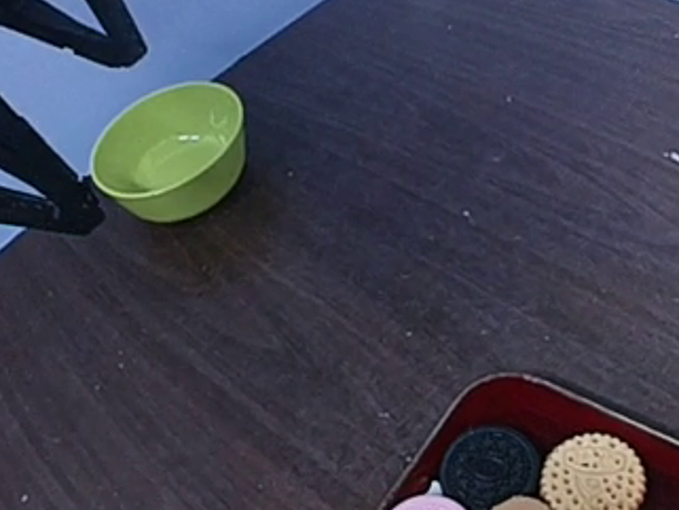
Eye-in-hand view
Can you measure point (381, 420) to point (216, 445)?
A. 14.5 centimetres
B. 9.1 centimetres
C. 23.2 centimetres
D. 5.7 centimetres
B
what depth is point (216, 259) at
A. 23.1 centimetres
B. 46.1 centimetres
B
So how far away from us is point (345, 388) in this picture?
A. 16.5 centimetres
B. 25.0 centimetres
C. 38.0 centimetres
C
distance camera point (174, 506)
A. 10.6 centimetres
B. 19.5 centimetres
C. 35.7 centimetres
C
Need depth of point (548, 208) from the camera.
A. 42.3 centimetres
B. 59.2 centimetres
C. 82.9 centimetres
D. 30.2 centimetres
A
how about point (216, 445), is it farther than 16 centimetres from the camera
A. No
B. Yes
B
